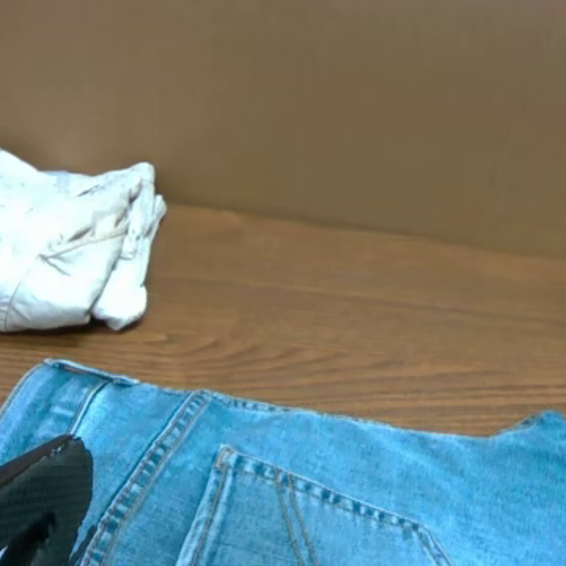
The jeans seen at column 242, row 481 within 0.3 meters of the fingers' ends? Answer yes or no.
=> yes
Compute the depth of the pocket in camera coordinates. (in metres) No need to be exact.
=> 0.25 meters
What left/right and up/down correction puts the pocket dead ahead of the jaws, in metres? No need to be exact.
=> left 0.03 meters, down 0.15 meters
